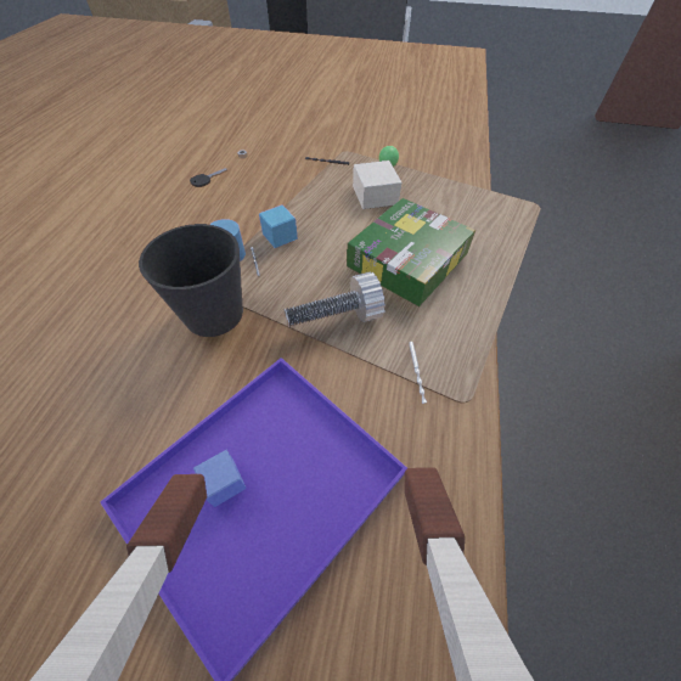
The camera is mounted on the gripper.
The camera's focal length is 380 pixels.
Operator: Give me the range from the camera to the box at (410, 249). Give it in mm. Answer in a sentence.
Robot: Relative to the camera, the box at (410, 249) sits at a depth of 411 mm.
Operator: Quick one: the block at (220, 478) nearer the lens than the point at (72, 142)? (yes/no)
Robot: yes
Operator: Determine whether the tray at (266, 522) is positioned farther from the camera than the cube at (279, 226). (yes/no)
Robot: no
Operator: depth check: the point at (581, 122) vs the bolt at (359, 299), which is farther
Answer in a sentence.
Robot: Of the two, the point at (581, 122) and the bolt at (359, 299), the farther is the point at (581, 122).
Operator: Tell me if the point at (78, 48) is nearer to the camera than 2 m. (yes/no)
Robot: yes
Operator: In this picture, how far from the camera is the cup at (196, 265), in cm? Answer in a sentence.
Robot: The estimated depth of the cup at (196, 265) from the camera is 38.6 cm.
